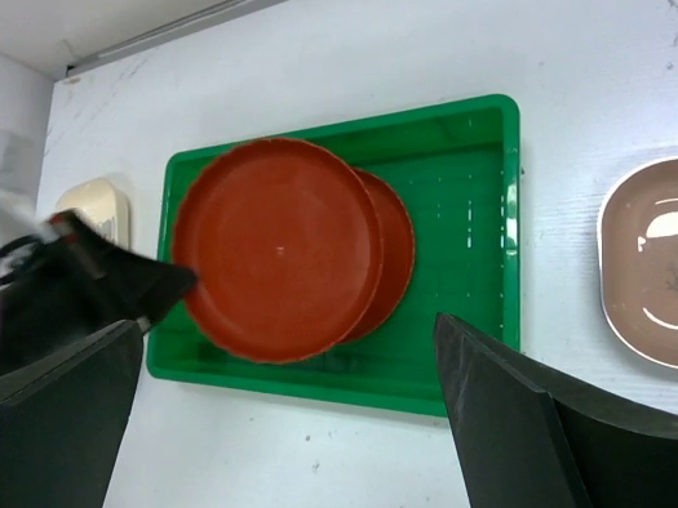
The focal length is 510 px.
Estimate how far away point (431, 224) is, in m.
0.460
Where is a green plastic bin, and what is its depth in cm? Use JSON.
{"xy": [450, 156], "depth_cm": 46.0}
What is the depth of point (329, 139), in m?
0.473
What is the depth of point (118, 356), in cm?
13.0
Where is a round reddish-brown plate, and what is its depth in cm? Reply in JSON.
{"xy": [278, 232], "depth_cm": 41.3}
